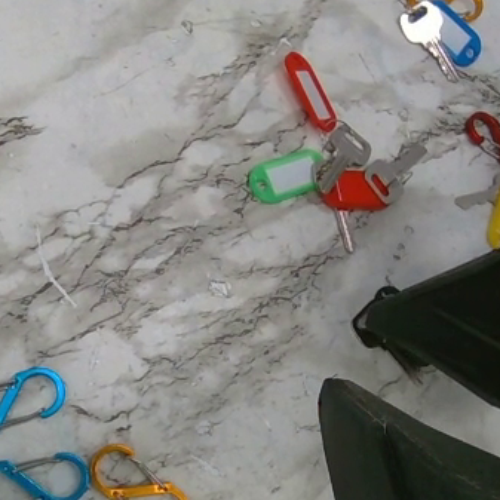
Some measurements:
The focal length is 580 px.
Is it false or true that the orange S-clip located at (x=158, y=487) lies on the side of the red clip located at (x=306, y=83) opposite the left?
Answer:
false
Should a gripper that must stay clear of the green tag located at (x=285, y=178) avoid moving right from the orange S-clip, as seen by the camera?
Answer:
yes
Scanning the photo bottom row first and moving up, which gets encountered later, the green tag located at (x=285, y=178) or the orange S-clip?
Answer:
the green tag
